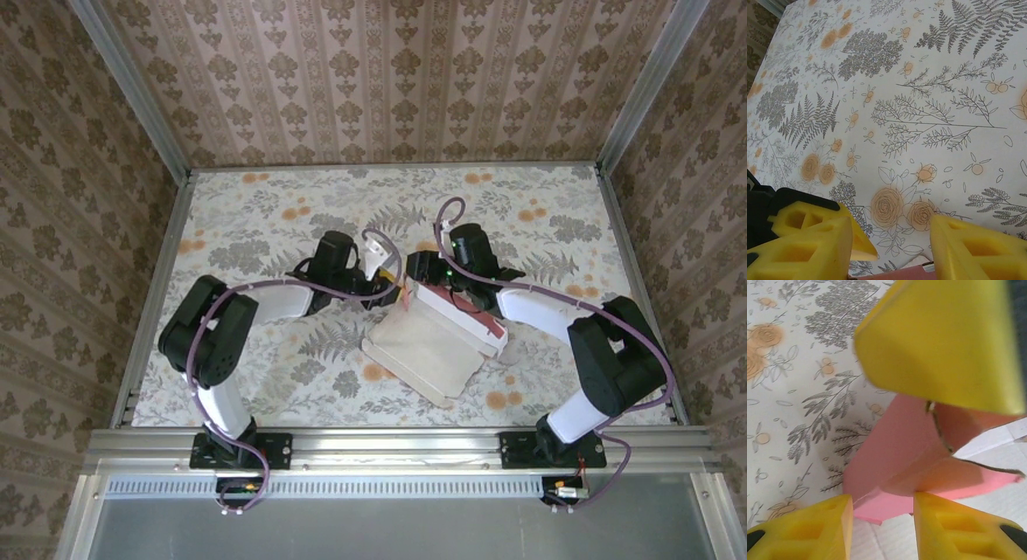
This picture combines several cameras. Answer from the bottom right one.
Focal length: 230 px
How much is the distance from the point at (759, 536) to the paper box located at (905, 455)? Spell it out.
Five centimetres

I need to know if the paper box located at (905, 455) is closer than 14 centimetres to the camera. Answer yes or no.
Yes

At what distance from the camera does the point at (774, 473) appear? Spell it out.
Sixteen centimetres

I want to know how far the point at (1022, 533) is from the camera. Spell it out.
Six centimetres

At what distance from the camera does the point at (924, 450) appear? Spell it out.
Seven centimetres

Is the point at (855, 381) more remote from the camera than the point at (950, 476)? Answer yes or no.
Yes

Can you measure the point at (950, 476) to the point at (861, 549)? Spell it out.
Eleven centimetres

